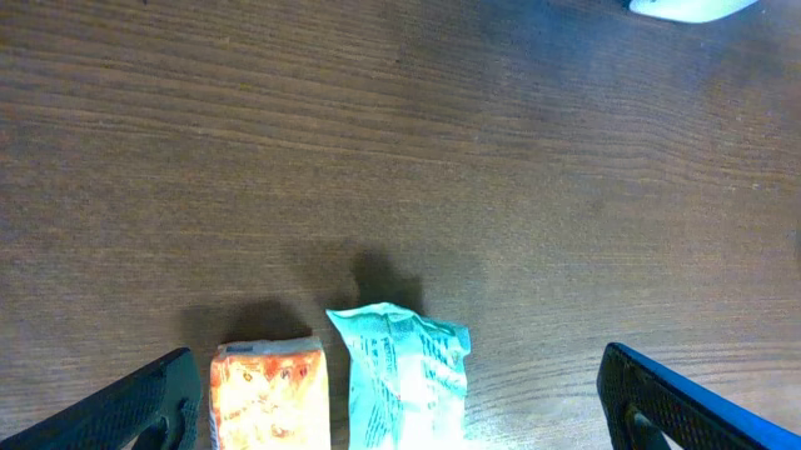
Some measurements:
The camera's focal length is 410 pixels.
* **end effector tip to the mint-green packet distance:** 100 mm.
